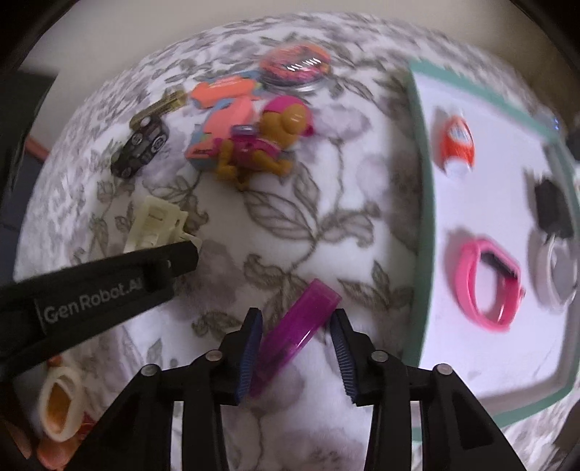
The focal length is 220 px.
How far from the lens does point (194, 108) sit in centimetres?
17.7

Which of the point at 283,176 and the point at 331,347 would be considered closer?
the point at 331,347

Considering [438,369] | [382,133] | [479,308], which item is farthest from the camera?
[382,133]

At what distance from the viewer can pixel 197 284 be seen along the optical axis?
13.6 centimetres

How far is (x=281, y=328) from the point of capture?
0.403ft

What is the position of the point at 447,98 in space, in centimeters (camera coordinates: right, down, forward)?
(15.0, -15.3, 13.7)

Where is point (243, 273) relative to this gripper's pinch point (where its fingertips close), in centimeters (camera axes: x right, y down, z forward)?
(-3.2, -2.5, 0.4)

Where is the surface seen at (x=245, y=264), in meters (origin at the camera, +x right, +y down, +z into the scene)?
(-0.029, 0.006, 0.134)

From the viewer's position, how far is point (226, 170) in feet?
0.449

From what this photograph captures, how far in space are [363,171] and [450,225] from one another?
69 mm

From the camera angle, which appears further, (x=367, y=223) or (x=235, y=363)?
(x=367, y=223)

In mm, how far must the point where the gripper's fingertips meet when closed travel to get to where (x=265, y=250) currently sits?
43

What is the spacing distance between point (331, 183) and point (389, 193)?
0.039 m

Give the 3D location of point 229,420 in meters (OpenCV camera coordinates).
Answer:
(-0.043, 0.110, 0.114)

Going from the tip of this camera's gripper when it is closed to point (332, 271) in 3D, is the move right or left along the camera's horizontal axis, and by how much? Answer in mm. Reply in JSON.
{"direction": "right", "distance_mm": 21}

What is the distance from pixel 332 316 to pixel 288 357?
36 mm

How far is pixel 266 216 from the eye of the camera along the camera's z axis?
13.9cm

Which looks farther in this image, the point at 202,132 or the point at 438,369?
the point at 202,132

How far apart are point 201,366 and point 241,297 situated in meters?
0.064

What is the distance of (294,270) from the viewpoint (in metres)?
0.130

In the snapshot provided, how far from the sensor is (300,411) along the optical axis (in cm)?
11.0

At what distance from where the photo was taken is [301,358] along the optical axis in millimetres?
119

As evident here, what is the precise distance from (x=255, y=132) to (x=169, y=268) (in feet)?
0.340

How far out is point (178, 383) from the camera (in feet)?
0.211

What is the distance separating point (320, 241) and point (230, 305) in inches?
2.65

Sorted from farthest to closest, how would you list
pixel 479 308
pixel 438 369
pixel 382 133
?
pixel 382 133
pixel 479 308
pixel 438 369

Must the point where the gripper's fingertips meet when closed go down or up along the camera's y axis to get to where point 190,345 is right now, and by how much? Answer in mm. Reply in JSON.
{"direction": "down", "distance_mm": 23}
